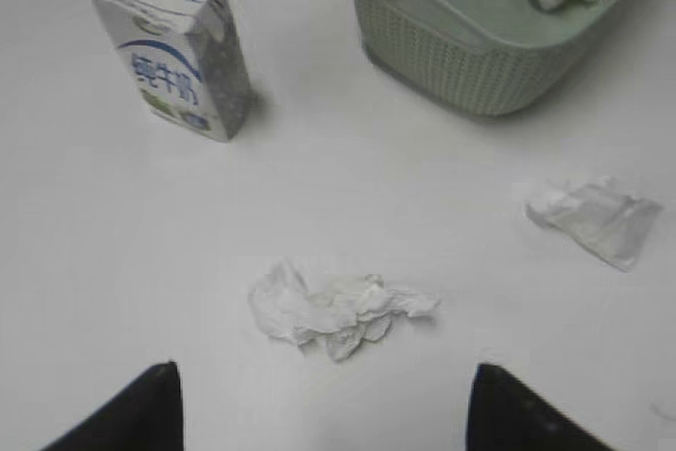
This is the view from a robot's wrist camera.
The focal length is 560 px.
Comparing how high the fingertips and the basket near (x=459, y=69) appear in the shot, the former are lower.
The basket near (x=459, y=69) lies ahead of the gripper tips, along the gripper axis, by 0.227 m.
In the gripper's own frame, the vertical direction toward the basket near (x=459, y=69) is up.
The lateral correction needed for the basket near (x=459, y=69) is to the right.
